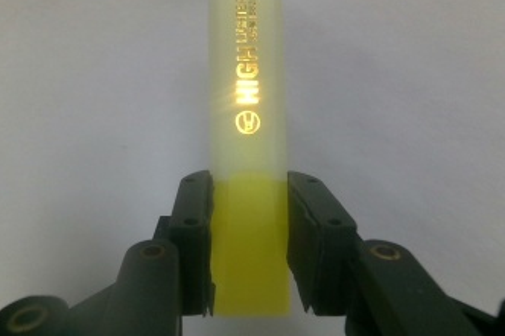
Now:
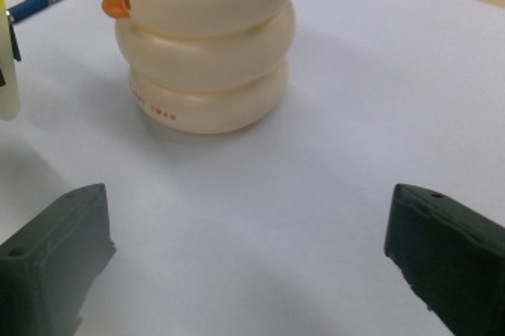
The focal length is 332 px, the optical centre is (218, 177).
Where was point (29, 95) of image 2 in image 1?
out of view
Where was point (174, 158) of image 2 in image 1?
out of view
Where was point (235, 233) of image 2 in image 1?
[185, 18]
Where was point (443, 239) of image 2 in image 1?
on the gripper
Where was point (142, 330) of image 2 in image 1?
[105, 89]
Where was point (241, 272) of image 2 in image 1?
[186, 48]
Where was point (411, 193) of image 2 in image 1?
on the gripper
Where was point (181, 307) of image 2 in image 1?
[136, 73]
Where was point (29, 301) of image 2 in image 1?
on the gripper
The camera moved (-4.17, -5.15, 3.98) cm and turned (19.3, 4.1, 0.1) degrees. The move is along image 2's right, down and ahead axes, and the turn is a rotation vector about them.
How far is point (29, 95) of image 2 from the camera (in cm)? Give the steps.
Match in image 1: out of view, so can't triangulate
Depth ≈ 23.7 cm
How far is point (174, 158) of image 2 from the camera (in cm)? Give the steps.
Match in image 1: out of view, so can't triangulate
Depth ≈ 19.5 cm
